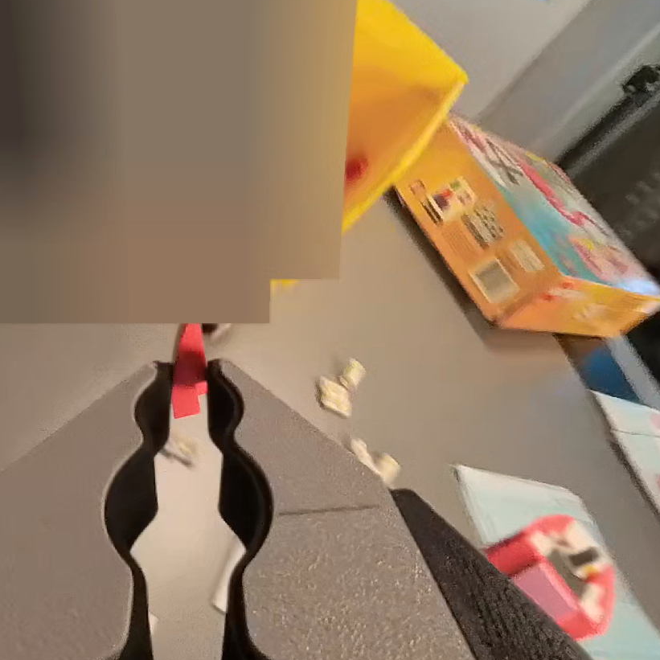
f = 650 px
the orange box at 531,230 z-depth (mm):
557
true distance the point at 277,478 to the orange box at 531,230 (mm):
493
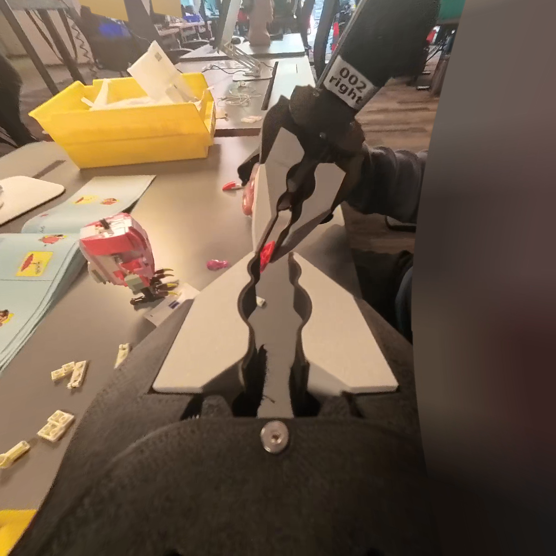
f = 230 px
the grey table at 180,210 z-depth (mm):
368
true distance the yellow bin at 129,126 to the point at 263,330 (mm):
467
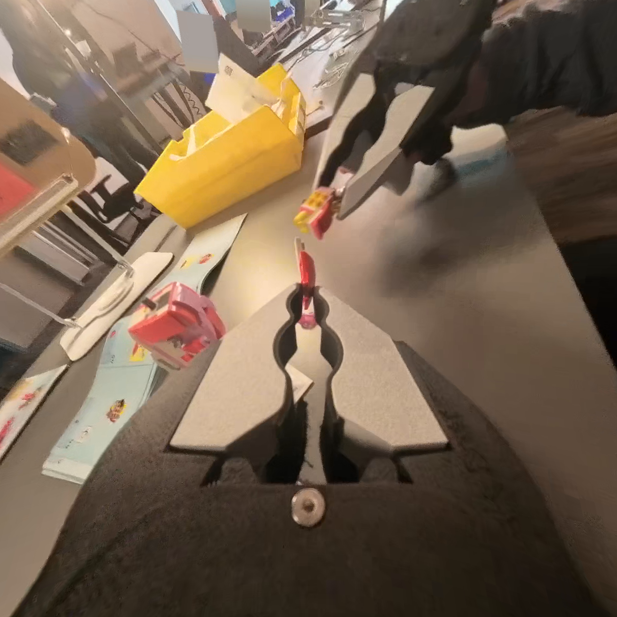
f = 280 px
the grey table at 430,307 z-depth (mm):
189
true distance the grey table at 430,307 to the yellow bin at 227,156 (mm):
402
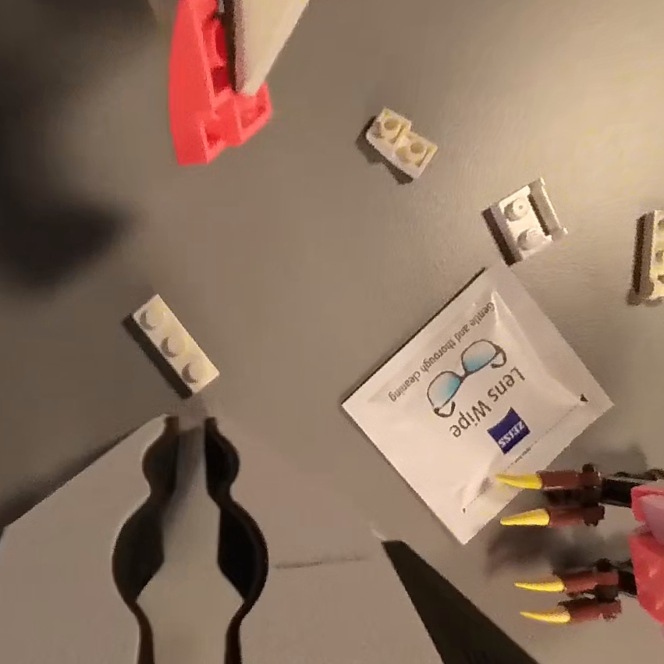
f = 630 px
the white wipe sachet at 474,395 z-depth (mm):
174
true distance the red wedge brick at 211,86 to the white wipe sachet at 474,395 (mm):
101
